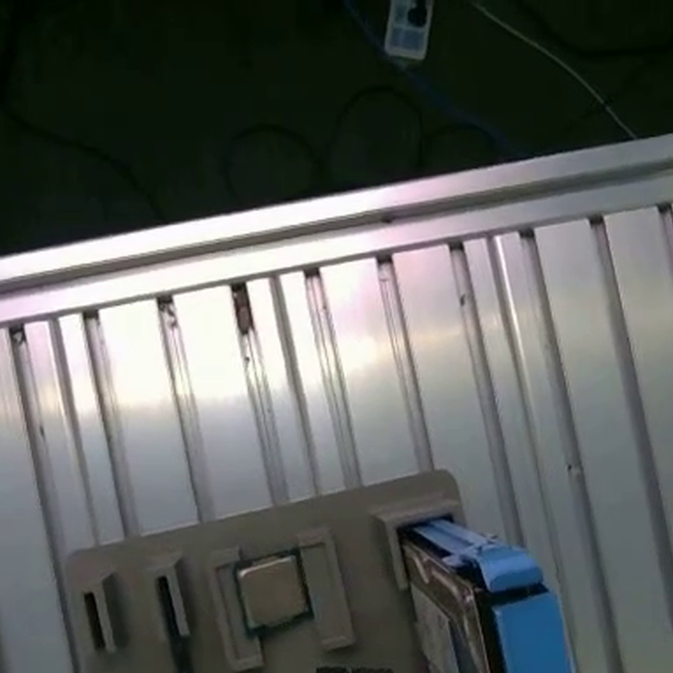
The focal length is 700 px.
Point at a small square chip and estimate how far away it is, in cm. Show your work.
Location: (271, 593)
Edges: (264, 560), (279, 627)
Size in pixels = √((279 - 264)² + (627 - 560)²) = 69 px
True size ≈ 3.5 cm
Depth = focal length · true size / size in pixels = 700 · 3.5 / 69 = 35.5 cm
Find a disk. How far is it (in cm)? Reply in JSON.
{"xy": [489, 612], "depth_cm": 21.4}
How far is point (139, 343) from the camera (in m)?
0.370
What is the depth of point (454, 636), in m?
0.253
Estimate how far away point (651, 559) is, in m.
0.376
